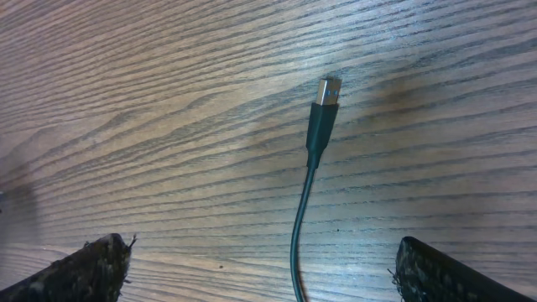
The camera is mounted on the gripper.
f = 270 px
Distance from the fingertips to the metallic plug @ [329, 88]: 8.3 centimeters.
